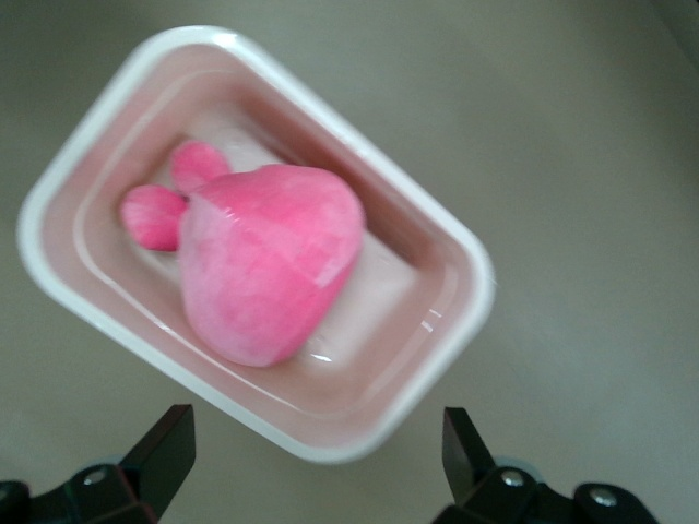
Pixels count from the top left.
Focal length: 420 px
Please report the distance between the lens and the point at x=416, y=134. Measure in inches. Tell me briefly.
Roughly 18.3 inches from the viewpoint.
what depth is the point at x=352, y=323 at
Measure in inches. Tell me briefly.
About 18.1 inches.
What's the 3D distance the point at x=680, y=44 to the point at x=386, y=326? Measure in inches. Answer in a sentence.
That's roughly 18.6 inches.
